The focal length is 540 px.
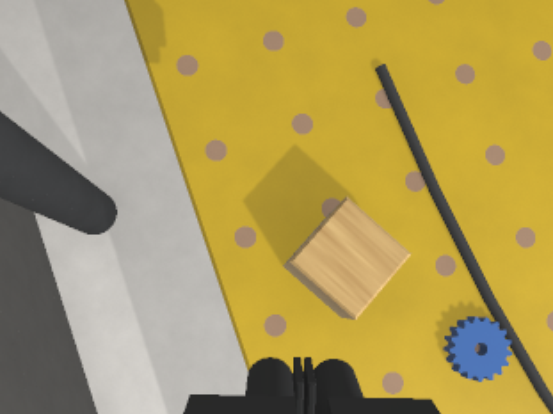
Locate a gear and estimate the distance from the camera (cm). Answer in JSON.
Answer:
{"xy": [488, 350], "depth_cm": 28.5}

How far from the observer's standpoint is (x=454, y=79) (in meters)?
0.321

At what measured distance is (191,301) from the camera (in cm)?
108.3

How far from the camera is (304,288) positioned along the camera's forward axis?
0.966 feet

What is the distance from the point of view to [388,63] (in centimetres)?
32.0

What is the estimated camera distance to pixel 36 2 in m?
1.168

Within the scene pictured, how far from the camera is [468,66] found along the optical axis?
0.323m

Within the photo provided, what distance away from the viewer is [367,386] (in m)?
0.287

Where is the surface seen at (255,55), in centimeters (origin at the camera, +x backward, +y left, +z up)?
(-31.5, 1.1, 8.5)

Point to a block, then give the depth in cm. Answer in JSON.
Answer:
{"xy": [347, 260], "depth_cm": 25.6}

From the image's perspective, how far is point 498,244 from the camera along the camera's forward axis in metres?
0.306
